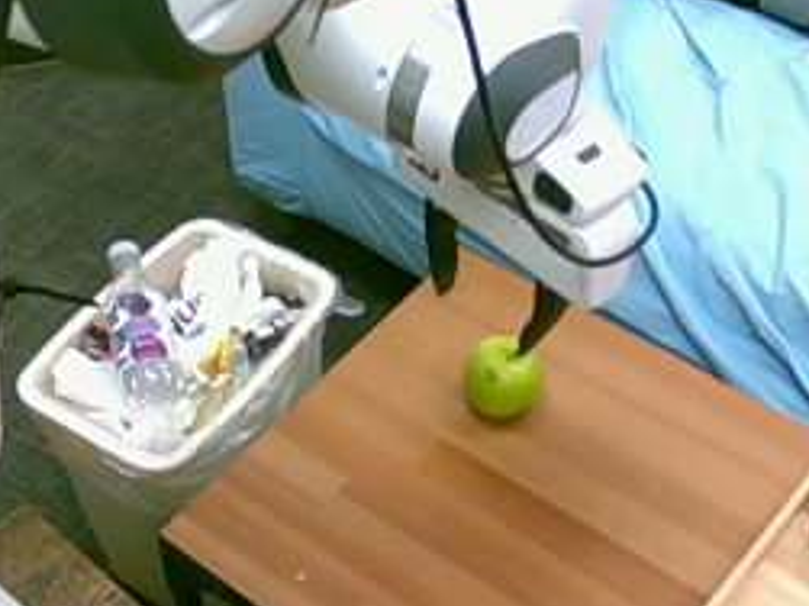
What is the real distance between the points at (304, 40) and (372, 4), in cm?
4.4
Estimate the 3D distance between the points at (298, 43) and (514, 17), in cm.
12.6
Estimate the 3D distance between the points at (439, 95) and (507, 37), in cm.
5.0
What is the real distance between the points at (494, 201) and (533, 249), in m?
0.04
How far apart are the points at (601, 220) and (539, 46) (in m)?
0.15
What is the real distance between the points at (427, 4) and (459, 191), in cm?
21.3
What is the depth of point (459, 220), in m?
0.97
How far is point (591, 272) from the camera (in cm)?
84.9
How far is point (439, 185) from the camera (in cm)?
93.7
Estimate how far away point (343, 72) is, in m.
0.75
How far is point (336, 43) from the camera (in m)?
0.74
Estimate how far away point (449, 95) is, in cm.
71.0
